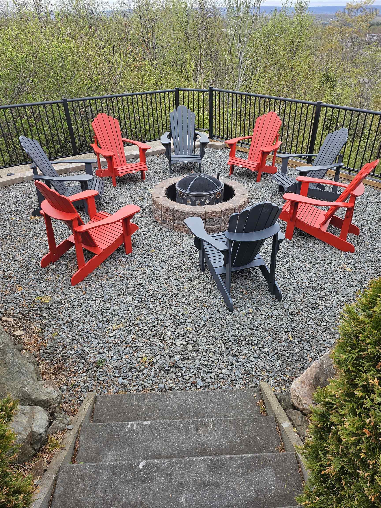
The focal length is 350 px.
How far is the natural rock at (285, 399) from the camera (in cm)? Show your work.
Opposite edges: (282, 390), (291, 409)
Actual size ≈ 13.9 cm
Size in the image = √((291 − 282)² + (409 − 390)²) = 21 px
Depth = focal length × actual size / size in the image = 350 × 13.9 / 21 = 231.7 cm
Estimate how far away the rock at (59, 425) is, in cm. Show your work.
Opposite edges: (60, 413), (50, 434)
Actual size ≈ 13.9 cm
Size in the image = √((60 − 50)² + (434 − 413)²) = 23 px
Depth = focal length × actual size / size in the image = 350 × 13.9 / 23 = 211.5 cm
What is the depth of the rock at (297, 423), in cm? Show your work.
Opposite edges: (287, 409), (304, 438)
Actual size ≈ 20.5 cm
Size in the image = √((304 − 287)² + (438 − 409)²) = 34 px
Depth = focal length × actual size / size in the image = 350 × 20.5 / 34 = 211.0 cm
